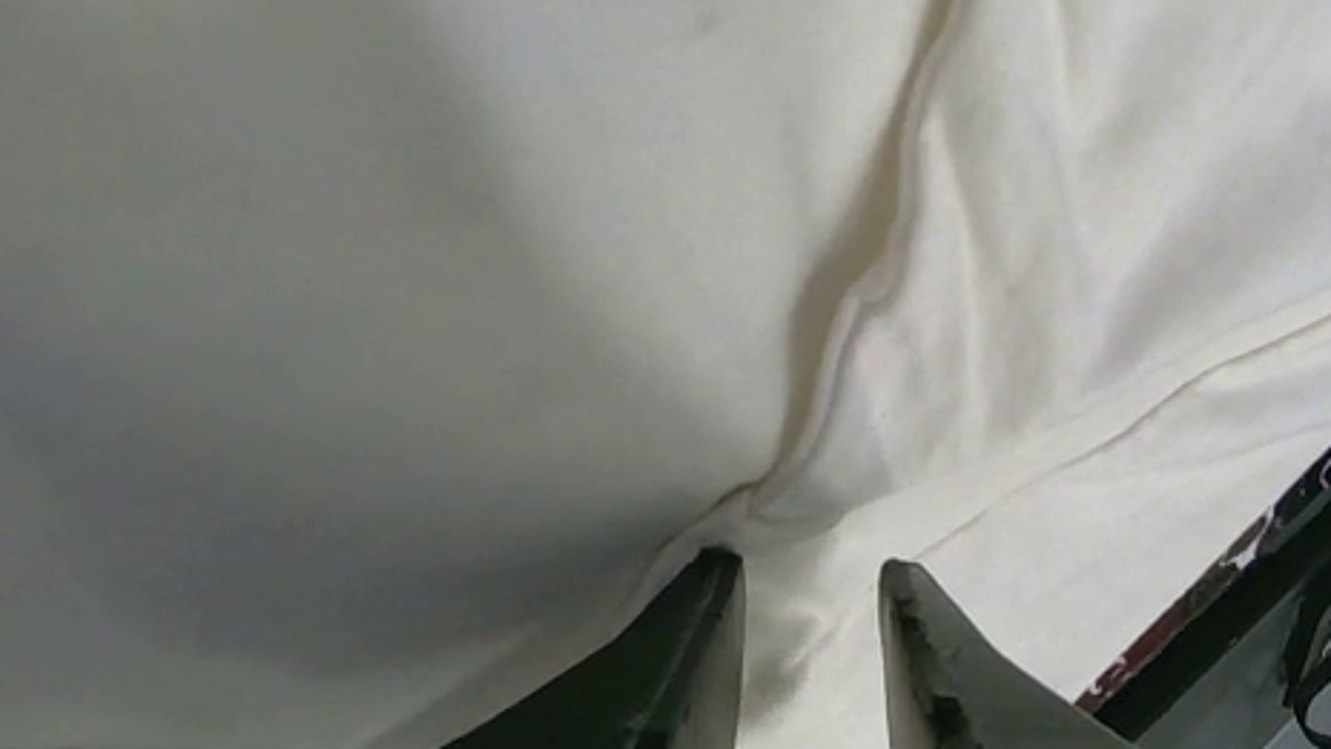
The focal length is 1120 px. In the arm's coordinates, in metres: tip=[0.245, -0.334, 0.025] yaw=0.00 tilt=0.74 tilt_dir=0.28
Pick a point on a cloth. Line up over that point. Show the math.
Cloth: pixel (483, 173)
Going straight down, the gripper lands at: (792, 567)
Error right in the image ≈ -0.031 m
Error up in the image ≈ 0.066 m
Image right, in the arm's axes = (cos(yaw), sin(yaw)) = (cos(0.00), sin(0.00)) = (1.000, 0.000)
Image up, in the arm's axes = (-sin(yaw), cos(yaw)) = (0.000, 1.000)
Move = error right × image right + error up × image up = -0.031 × (1.000, 0.000) + 0.066 × (0.000, 1.000) = (-0.031, 0.066) m
Goal = tip + move = (0.245, -0.334) + (-0.031, 0.066) = (0.214, -0.268) m
Length of the move = √((-0.031)² + 0.066²) = 0.073 m
Lined up to begin with (within 0.02 m)? 0.073 ≥ 0.02, so no
